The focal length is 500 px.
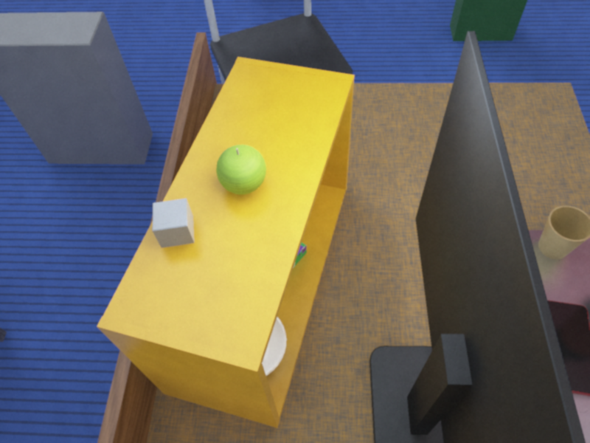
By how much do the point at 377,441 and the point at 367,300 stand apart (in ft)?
0.77

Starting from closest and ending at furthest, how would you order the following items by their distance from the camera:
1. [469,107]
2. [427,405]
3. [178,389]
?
[469,107], [427,405], [178,389]

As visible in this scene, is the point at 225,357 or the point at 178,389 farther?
the point at 178,389

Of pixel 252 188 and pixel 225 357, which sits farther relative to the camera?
pixel 252 188

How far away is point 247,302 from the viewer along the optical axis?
0.58 meters

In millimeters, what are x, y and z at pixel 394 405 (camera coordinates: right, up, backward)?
(154, -284, -779)

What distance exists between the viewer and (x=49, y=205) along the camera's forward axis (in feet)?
6.94

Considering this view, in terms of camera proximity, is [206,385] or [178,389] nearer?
[206,385]

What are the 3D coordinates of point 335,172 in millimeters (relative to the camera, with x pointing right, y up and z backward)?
(79, 95, -974)

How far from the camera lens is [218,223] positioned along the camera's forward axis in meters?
0.64

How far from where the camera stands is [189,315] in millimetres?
576

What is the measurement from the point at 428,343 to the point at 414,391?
136 mm

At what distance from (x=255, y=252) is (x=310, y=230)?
13.87 inches

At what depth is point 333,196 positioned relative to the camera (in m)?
1.00

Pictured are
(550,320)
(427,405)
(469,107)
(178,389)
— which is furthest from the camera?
(178,389)

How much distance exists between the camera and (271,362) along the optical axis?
0.81 metres

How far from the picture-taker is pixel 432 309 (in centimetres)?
72.3

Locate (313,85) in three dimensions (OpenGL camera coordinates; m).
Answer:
(0.028, 0.209, -0.776)

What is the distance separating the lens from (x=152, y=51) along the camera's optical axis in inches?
104.00

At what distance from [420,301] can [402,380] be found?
0.15 m

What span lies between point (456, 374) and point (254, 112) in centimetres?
45.2

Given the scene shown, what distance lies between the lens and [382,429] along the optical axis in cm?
76.1

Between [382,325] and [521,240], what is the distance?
1.610 feet
